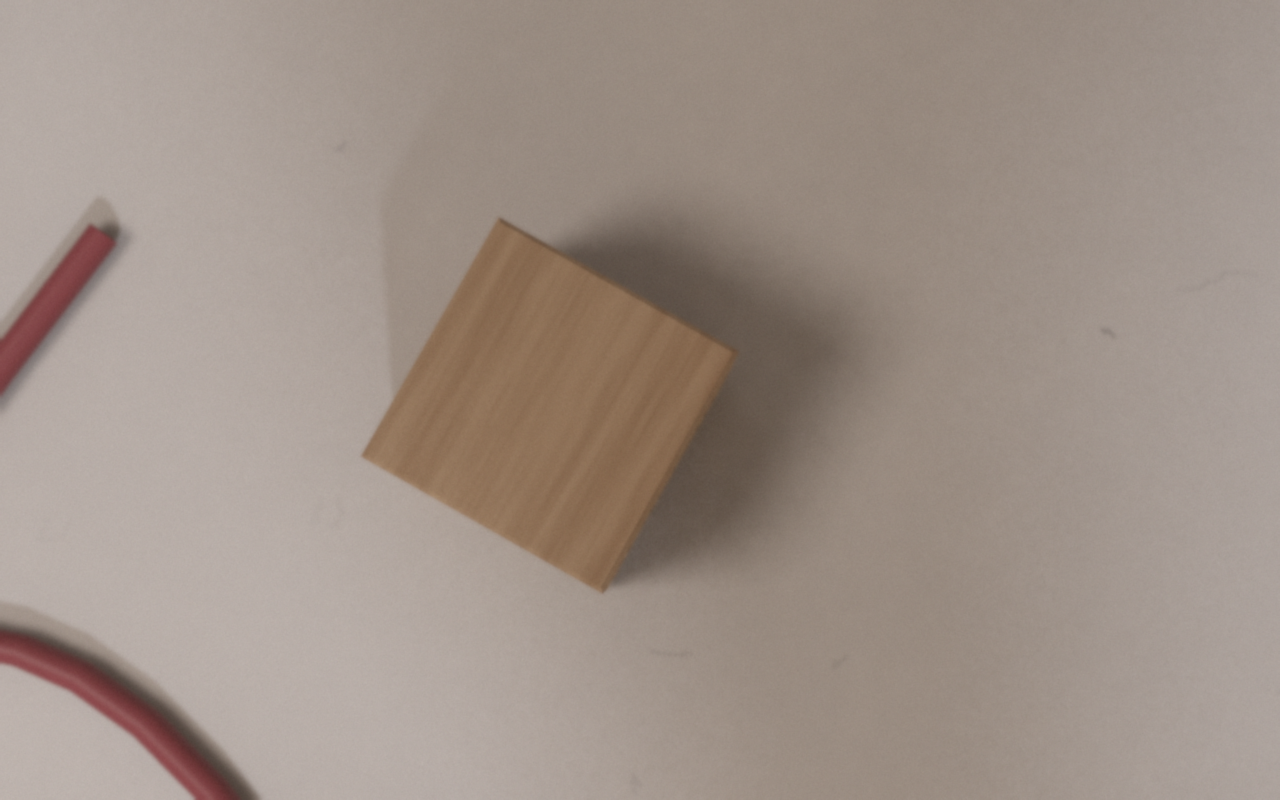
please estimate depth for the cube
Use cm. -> 24.4
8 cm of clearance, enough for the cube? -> yep
